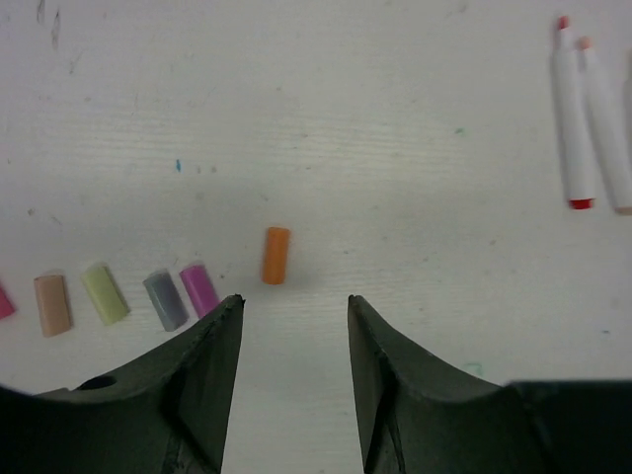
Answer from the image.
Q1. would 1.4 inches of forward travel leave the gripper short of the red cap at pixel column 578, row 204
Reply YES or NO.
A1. YES

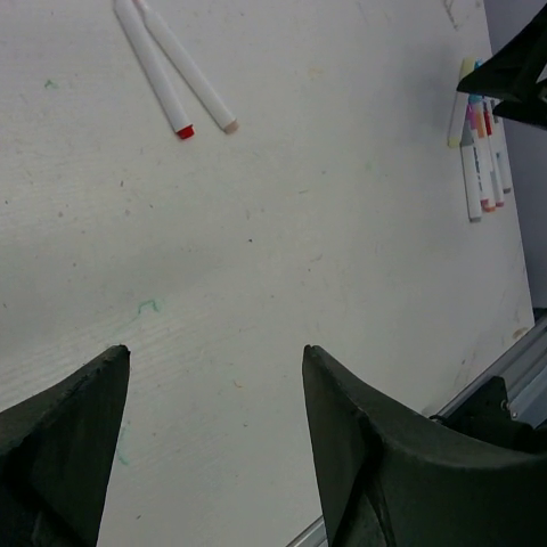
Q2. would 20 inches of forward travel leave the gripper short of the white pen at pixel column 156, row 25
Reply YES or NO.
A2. NO

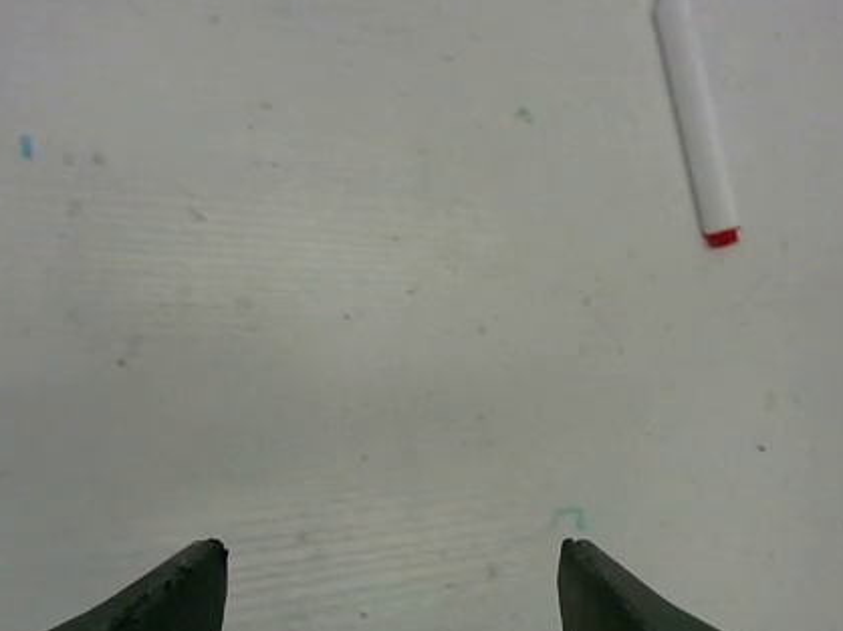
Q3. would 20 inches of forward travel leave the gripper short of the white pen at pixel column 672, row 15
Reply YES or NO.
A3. NO

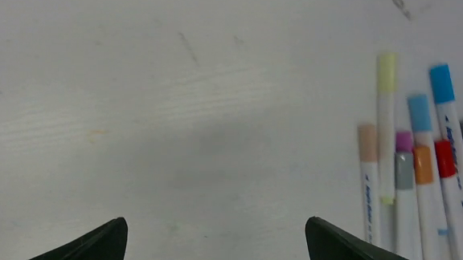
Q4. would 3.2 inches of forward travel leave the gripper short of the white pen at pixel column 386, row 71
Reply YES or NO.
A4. YES

